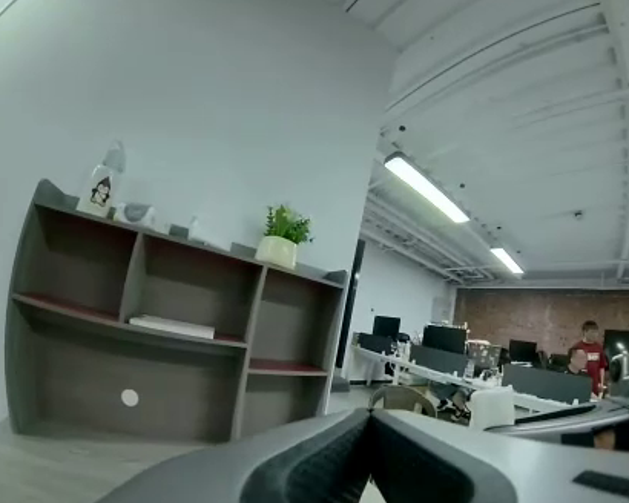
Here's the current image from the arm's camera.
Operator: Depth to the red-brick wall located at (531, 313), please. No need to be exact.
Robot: It's roughly 3.2 metres from the lens.
